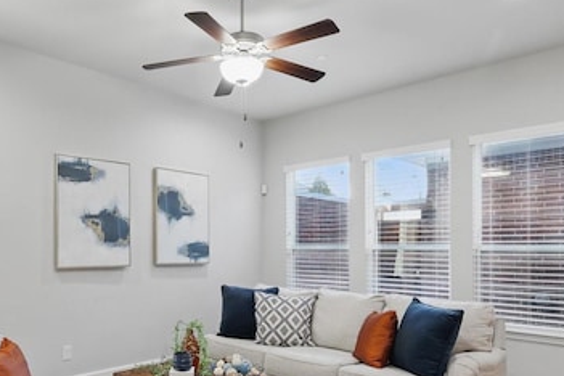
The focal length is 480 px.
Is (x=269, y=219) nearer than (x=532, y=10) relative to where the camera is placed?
No

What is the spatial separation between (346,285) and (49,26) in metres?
3.80

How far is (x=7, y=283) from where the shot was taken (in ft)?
11.1

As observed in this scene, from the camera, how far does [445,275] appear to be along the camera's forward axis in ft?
15.6

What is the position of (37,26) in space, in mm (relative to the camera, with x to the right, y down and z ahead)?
(-1762, -1167, 3349)

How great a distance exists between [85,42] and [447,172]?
11.1ft

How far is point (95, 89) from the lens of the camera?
4221mm

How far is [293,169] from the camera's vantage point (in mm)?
5847

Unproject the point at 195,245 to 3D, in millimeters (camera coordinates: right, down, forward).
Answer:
(-931, 608, 5003)

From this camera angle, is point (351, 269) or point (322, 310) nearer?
point (322, 310)

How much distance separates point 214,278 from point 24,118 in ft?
8.57

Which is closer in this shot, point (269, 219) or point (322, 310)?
point (322, 310)

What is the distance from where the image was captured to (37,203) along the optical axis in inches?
144

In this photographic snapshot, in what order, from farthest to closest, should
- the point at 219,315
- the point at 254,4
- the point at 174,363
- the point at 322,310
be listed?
the point at 219,315 → the point at 322,310 → the point at 254,4 → the point at 174,363

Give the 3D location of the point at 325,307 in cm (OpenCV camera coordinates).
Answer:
(33, 98, 397)

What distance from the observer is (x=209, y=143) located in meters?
5.36

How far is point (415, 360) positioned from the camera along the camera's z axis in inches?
123

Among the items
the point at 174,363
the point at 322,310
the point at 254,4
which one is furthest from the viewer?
the point at 322,310

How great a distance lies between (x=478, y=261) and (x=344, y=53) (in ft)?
7.03

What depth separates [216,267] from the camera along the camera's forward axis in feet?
17.4

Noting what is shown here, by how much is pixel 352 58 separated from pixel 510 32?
1102mm

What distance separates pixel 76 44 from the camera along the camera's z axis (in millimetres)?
3676

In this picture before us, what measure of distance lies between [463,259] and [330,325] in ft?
4.92
